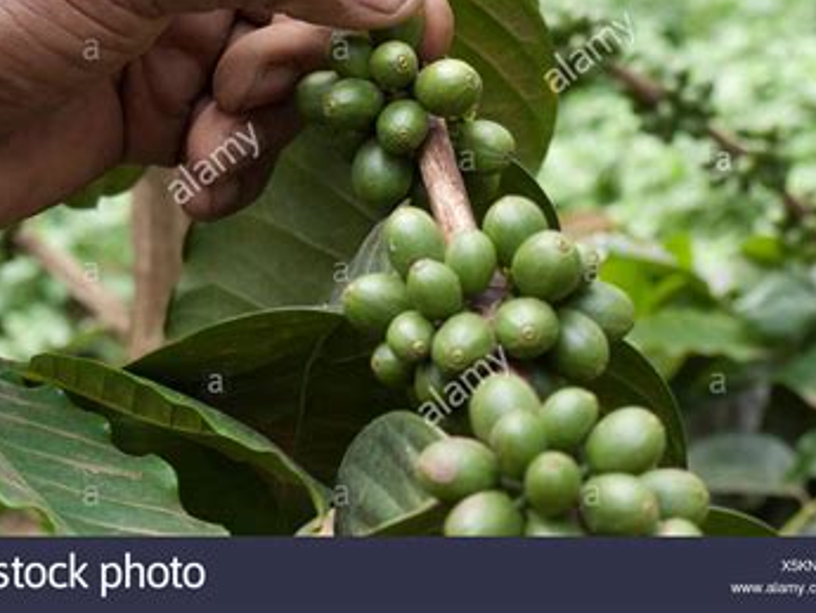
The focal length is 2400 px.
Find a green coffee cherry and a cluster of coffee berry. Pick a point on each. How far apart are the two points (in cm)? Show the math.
Green coffee cherry: at (455, 469), depth ≈ 43.1 cm
Cluster of coffee berry: at (559, 467), depth ≈ 42.2 cm
Offset in the image plane ≈ 1.8 cm
Depth offset = 43.1 − 42.2 = 0.9 cm
Straight-line distance = √(offset in the image plane² + depth offset²) = √(1.8² + 0.9²) = 2.0 cm
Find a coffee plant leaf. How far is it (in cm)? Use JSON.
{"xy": [43, 448], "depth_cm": 49.0}
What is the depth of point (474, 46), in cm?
60.8
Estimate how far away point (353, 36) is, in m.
0.545
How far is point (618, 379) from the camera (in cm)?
51.3
